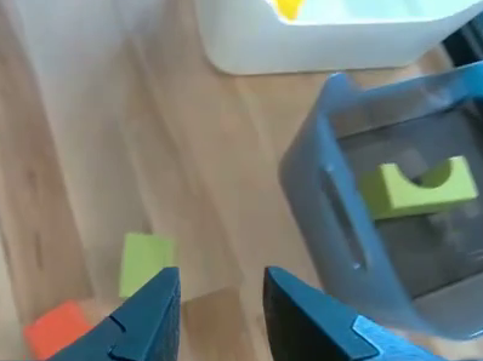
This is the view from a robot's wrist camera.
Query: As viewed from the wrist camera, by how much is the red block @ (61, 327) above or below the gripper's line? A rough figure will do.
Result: Down: 7cm
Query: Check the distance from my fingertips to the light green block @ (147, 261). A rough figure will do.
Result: 12cm
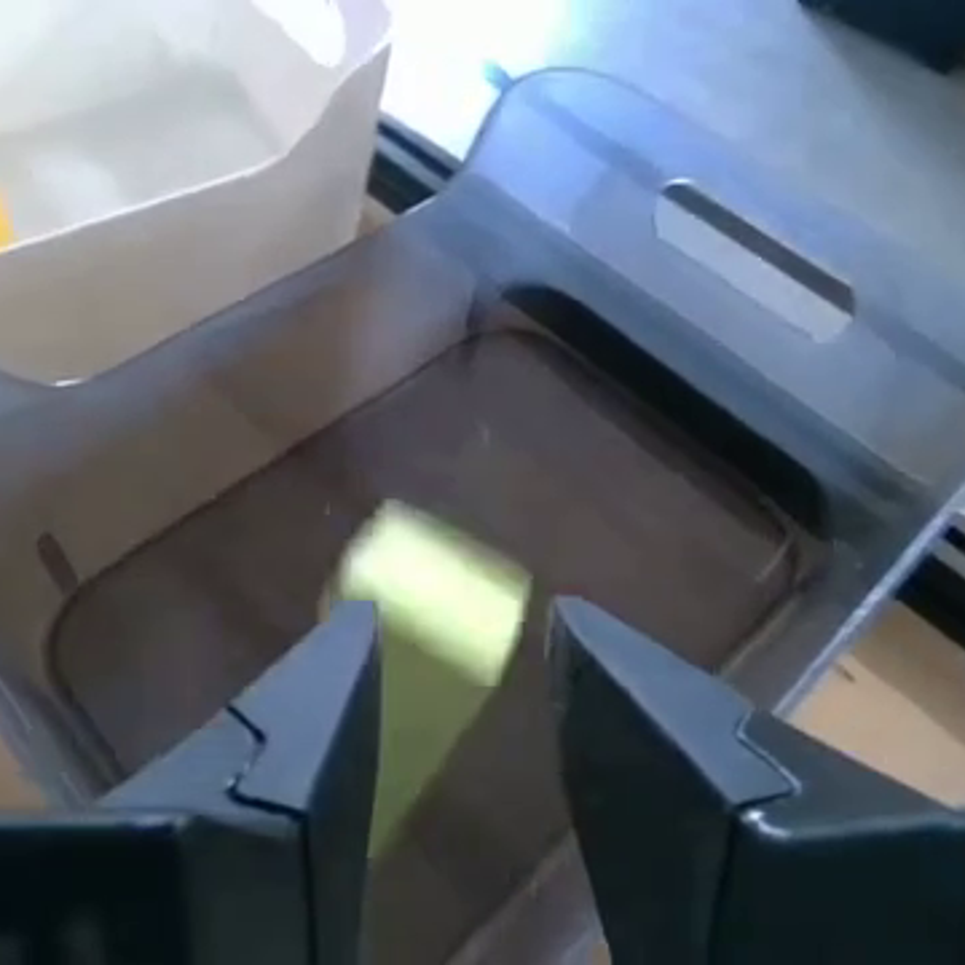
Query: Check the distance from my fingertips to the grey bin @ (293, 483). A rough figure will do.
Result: 14cm
